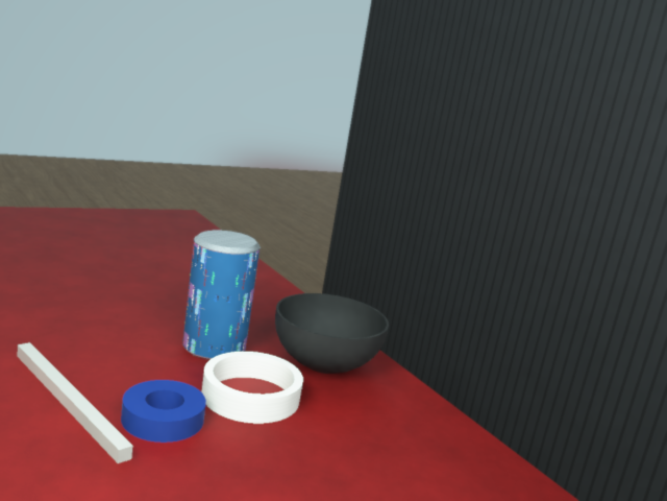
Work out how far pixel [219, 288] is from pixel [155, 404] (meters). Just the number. 0.131
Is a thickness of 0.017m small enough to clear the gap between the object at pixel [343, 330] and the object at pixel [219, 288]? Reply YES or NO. YES
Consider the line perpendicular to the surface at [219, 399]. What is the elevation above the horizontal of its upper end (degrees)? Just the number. 0
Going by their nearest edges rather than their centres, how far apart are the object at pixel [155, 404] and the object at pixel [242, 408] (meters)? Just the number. 0.011
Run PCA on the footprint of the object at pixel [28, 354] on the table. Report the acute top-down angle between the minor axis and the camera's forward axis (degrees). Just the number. 46
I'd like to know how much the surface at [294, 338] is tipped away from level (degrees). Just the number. 82
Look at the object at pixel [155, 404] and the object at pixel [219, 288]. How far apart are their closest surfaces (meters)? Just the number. 0.083
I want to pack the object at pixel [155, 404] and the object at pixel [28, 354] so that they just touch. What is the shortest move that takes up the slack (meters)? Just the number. 0.015
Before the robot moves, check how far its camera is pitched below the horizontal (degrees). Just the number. 16
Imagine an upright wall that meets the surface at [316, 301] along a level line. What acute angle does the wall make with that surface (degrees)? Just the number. 4
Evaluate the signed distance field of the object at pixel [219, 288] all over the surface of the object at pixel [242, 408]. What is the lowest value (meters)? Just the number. 0.024
